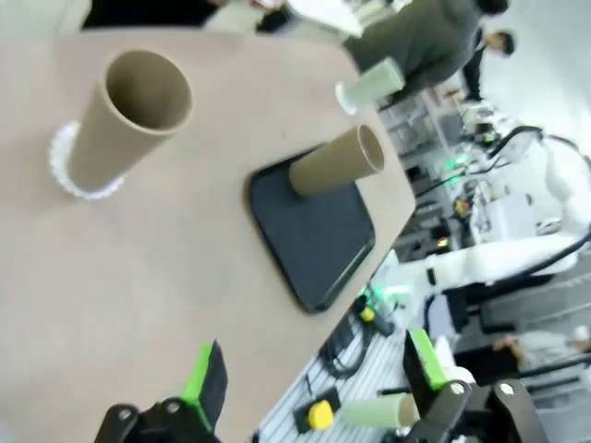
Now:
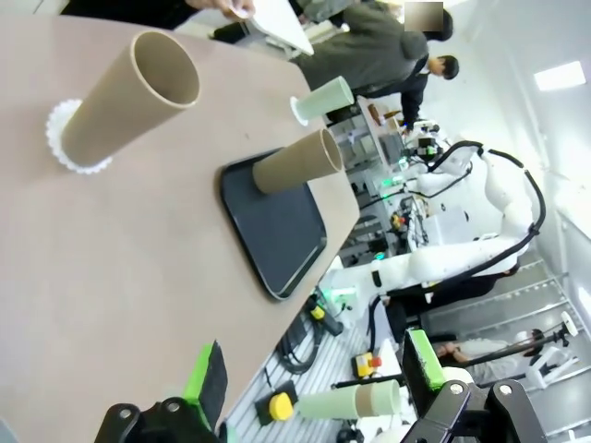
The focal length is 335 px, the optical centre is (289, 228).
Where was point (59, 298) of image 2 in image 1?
[71, 328]
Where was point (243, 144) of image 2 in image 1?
[278, 144]
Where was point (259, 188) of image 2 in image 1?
[296, 191]
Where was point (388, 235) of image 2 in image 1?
[450, 221]
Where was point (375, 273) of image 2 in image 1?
[430, 271]
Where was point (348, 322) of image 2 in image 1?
[401, 321]
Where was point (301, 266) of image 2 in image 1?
[344, 273]
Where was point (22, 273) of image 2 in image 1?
[32, 306]
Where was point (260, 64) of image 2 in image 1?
[300, 51]
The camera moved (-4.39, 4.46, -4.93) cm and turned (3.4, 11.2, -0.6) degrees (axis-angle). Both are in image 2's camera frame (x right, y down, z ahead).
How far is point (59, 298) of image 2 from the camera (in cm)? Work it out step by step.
Match in image 1: (71, 328)
Lens distortion: too large to triangulate
Depth: about 27.8 cm
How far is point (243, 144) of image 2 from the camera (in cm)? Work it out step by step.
Match in image 1: (278, 144)
Lens distortion: small
With the camera's turn undone = (278, 144) rotated by (-3.4, -11.2, 0.6) degrees = (213, 163)
Shift in x = 213 - 243 = -30 px
Pixels from centre = 213 - 289 = -76 px
Depth = (focal length * move right - pixels from centre * move ahead) / shift = (335 * (-4.39) - (-76) * (-4.93)) / (-30) = (-1470.65 - 374.68) / (-30) = -1845.33 / (-30) = 61.5 cm
